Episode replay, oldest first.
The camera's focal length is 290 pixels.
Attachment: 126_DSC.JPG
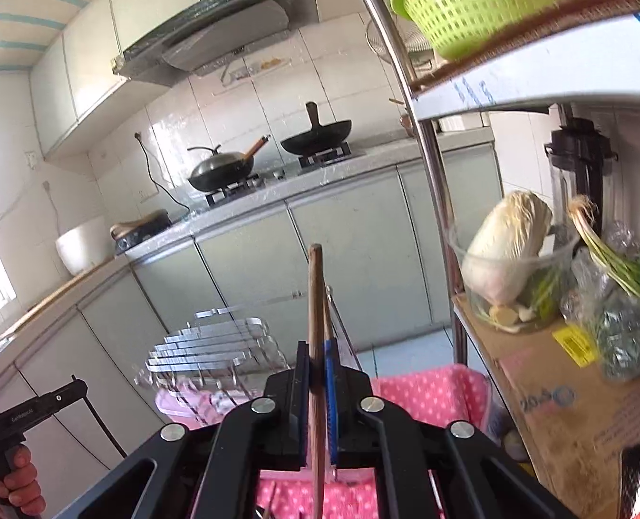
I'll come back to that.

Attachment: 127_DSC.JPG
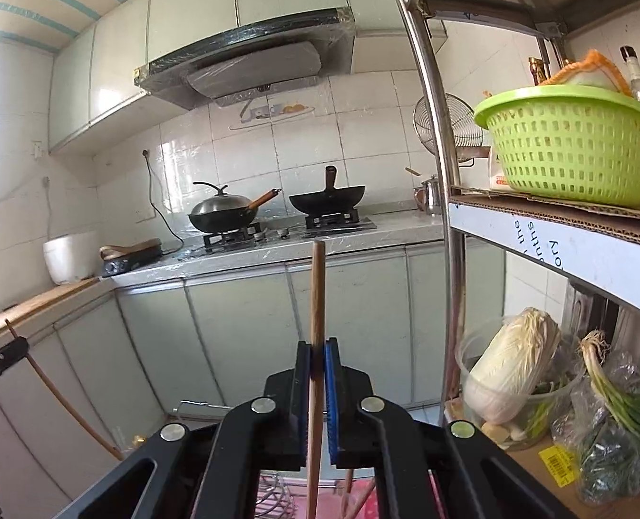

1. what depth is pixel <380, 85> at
About 51.0 inches.
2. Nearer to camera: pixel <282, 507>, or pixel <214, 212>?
Pixel <282, 507>.
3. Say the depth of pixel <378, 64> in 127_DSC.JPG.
About 46.6 inches.
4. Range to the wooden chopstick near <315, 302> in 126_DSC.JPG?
About 4.7 inches.
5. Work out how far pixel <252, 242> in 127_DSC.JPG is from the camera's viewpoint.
About 42.0 inches.
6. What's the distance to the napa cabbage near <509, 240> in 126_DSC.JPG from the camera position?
About 14.8 inches.
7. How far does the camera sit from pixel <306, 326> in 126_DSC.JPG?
About 46.3 inches.
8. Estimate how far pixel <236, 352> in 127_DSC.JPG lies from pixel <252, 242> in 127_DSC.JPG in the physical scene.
About 16.6 inches.
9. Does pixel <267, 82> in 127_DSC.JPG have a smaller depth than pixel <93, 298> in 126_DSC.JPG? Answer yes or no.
No.
